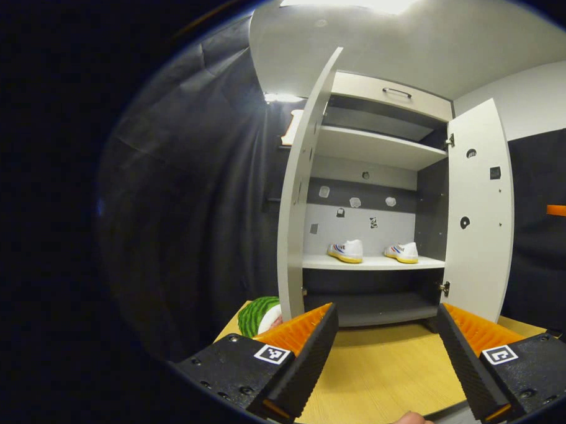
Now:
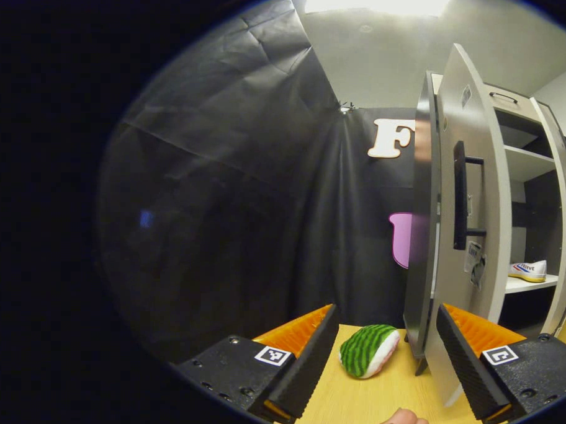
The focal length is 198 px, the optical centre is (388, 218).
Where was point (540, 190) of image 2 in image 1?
[430, 179]
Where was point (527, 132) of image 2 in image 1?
[424, 127]
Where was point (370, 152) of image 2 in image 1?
[282, 141]
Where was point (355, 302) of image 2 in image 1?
[262, 278]
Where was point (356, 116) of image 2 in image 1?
[277, 107]
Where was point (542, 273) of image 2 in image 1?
[413, 254]
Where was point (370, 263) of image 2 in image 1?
[273, 245]
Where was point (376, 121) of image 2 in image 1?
[293, 112]
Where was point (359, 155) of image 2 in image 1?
[271, 144]
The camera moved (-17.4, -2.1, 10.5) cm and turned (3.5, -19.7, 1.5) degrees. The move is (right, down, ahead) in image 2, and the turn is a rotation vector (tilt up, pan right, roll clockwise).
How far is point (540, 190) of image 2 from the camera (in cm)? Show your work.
In image 1: (430, 179)
Lens distortion: too large to triangulate
Depth by eye ≈ 59.8 cm
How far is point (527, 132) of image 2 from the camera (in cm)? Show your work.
In image 1: (424, 127)
Lens distortion: too large to triangulate
Depth by eye ≈ 56.1 cm
